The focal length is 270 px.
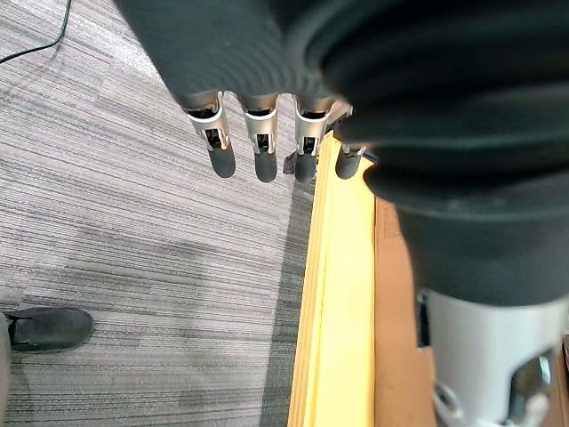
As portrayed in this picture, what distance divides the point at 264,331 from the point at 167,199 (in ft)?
1.237

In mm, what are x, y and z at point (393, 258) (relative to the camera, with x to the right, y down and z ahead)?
(211, 78, 564)

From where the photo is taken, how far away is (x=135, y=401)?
48.9cm

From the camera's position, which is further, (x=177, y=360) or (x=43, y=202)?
(x=177, y=360)

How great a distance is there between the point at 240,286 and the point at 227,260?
7.1 cm

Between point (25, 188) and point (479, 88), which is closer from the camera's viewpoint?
point (479, 88)

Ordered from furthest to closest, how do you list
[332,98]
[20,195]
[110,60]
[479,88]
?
1. [110,60]
2. [20,195]
3. [332,98]
4. [479,88]

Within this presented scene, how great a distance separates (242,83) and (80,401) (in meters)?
0.610

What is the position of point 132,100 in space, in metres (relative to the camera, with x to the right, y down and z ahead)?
(-0.348, -0.261, 0.589)

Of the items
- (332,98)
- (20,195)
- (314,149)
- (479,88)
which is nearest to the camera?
(479,88)

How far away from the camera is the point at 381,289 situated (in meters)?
0.567

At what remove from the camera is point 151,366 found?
1.681 feet

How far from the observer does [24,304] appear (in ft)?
1.430

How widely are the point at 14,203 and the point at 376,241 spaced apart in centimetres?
68.2

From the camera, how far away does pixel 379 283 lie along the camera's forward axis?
57.6 centimetres

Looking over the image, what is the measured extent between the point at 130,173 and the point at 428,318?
2.056 ft

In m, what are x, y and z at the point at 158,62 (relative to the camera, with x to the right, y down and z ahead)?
(-0.037, -0.043, 0.074)

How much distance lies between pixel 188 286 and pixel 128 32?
0.590 metres

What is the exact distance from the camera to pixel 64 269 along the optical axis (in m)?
0.470

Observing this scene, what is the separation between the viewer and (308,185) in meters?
0.813

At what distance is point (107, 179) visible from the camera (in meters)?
0.533

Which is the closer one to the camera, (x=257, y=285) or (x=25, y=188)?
(x=25, y=188)

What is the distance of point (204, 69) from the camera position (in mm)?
74
